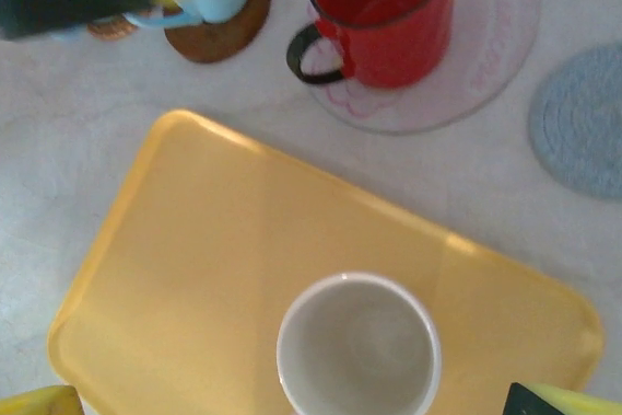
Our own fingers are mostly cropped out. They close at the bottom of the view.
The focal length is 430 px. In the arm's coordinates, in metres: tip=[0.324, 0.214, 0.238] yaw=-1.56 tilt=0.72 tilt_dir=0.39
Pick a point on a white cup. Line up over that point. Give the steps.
White cup: pixel (358, 358)
Where the gripper would land: (392, 355)
Offset right in the picture ≈ -0.024 m
Offset up in the picture ≈ -0.002 m
Picture right, in the arm's axes = (cos(yaw), sin(yaw)) = (cos(-1.56), sin(-1.56)) = (0.011, -1.000)
Picture up, in the arm's axes = (-sin(yaw), cos(yaw)) = (1.000, 0.011)
Move = offset right * picture right + offset up * picture up = -0.024 * (0.011, -1.000) + (-0.002) * (1.000, 0.011) = (-0.002, 0.024) m
Target = tip + move = (0.324, 0.214) + (-0.002, 0.024) = (0.322, 0.238) m
Length of the move = sqrt((-0.002)^2 + 0.024^2) = 0.024 m
Lined up to begin with (within 0.02 m)? 0.024 >= 0.02, so no
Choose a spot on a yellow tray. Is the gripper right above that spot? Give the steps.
Yellow tray: pixel (183, 264)
Where the gripper would land: (392, 355)
Offset right in the picture ≈ -0.173 m
Offset up in the picture ≈ 0.075 m
Picture right, in the arm's axes = (cos(yaw), sin(yaw)) = (cos(-1.56), sin(-1.56)) = (0.011, -1.000)
Picture up, in the arm's axes = (-sin(yaw), cos(yaw)) = (1.000, 0.011)
Move = offset right * picture right + offset up * picture up = -0.173 * (0.011, -1.000) + 0.075 * (1.000, 0.011) = (0.073, 0.174) m
Target = tip + move = (0.324, 0.214) + (0.073, 0.174) = (0.397, 0.388) m
Length of the move = sqrt(0.073^2 + 0.174^2) = 0.189 m
Lined up (within 0.02 m)? 0.189 >= 0.02, so no
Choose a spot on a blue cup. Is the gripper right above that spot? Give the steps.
Blue cup: pixel (214, 2)
Where the gripper would land: (392, 355)
Offset right in the picture ≈ -0.123 m
Offset up in the picture ≈ 0.285 m
Picture right, in the arm's axes = (cos(yaw), sin(yaw)) = (cos(-1.56), sin(-1.56)) = (0.011, -1.000)
Picture up, in the arm's axes = (-sin(yaw), cos(yaw)) = (1.000, 0.011)
Move = offset right * picture right + offset up * picture up = -0.123 * (0.011, -1.000) + 0.285 * (1.000, 0.011) = (0.284, 0.126) m
Target = tip + move = (0.324, 0.214) + (0.284, 0.126) = (0.608, 0.340) m
Length of the move = sqrt(0.284^2 + 0.126^2) = 0.311 m
Lined up (within 0.02 m)? 0.311 >= 0.02, so no
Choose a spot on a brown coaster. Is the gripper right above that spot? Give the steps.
Brown coaster: pixel (220, 35)
Where the gripper would land: (392, 355)
Offset right in the picture ≈ -0.134 m
Offset up in the picture ≈ 0.279 m
Picture right, in the arm's axes = (cos(yaw), sin(yaw)) = (cos(-1.56), sin(-1.56)) = (0.011, -1.000)
Picture up, in the arm's axes = (-sin(yaw), cos(yaw)) = (1.000, 0.011)
Move = offset right * picture right + offset up * picture up = -0.134 * (0.011, -1.000) + 0.279 * (1.000, 0.011) = (0.278, 0.137) m
Target = tip + move = (0.324, 0.214) + (0.278, 0.137) = (0.602, 0.351) m
Length of the move = sqrt(0.278^2 + 0.137^2) = 0.310 m
Lined up (within 0.02 m)? 0.310 >= 0.02, so no
